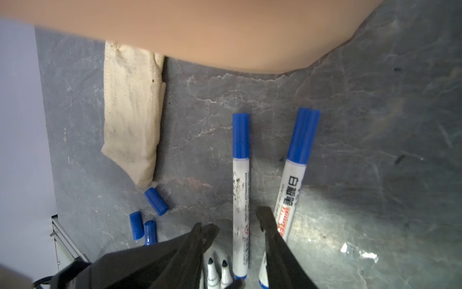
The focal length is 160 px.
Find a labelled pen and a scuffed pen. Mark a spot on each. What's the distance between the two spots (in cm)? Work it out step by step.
Labelled pen: pixel (291, 184), depth ~ 11.0 cm
Scuffed pen: pixel (241, 200), depth ~ 13.3 cm
Difference in the image plane ~ 3.8 cm
Depth difference = 13.3 - 11.0 = 2.3 cm
Total distance = sqrt(difference in the image plane**2 + depth difference**2) = sqrt(3.8**2 + 2.3**2) = 4.4 cm
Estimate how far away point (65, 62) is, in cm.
33.4
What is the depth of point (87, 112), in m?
0.303
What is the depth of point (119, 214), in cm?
27.8
